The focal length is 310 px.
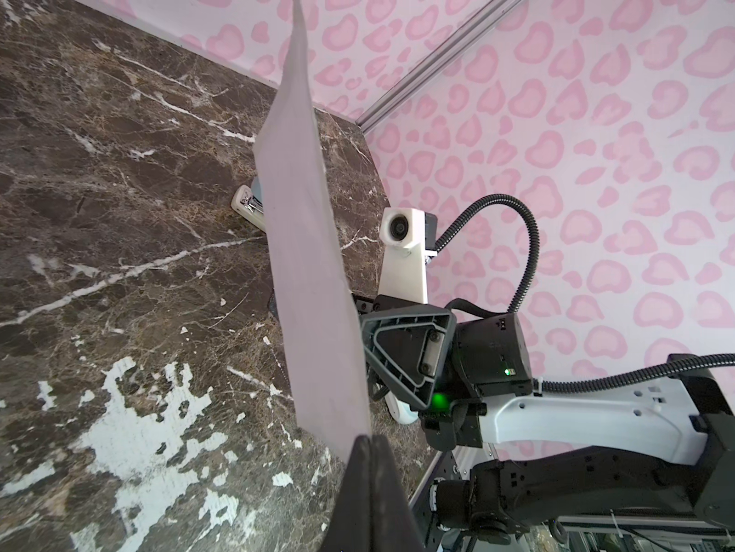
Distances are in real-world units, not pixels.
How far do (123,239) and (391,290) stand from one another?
26.3 cm

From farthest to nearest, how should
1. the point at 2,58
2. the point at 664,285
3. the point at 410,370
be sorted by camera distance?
1. the point at 664,285
2. the point at 2,58
3. the point at 410,370

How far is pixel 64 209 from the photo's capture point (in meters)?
0.273

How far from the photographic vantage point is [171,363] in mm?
297

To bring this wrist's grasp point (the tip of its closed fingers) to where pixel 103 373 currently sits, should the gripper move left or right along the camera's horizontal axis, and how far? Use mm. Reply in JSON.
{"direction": "left", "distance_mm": 219}

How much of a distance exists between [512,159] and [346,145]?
37.7 centimetres

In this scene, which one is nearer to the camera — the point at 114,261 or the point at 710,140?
the point at 114,261

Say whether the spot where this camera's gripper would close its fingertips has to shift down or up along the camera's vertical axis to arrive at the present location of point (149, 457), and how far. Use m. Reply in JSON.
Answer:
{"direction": "down", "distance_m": 0.093}

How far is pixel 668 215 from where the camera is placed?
571mm

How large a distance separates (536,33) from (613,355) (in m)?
0.642

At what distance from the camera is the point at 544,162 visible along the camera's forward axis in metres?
0.660

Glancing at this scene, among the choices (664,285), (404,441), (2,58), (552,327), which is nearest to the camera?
(2,58)

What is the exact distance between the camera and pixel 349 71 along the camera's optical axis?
0.663 m

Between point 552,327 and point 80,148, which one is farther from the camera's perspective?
point 552,327

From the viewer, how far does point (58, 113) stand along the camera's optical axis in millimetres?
294

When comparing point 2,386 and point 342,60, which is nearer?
point 2,386

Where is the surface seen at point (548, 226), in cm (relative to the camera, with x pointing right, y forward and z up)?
(39.5, 67.1, 10.2)

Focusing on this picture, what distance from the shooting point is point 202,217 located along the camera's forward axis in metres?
0.373

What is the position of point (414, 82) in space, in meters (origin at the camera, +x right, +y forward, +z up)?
(0.113, 0.748, 0.439)

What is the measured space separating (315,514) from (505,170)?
2.290 ft

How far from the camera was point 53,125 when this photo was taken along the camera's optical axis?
288mm

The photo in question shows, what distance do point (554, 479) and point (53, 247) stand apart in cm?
57.3

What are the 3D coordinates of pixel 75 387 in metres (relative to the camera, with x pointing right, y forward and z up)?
(-0.228, 0.241, -0.081)

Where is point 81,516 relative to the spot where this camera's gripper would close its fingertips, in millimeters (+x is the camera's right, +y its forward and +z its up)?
(-205, 128, -111)

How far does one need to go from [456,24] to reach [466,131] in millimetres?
203

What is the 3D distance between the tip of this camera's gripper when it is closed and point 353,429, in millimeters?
9

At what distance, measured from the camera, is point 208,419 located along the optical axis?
12.05 inches
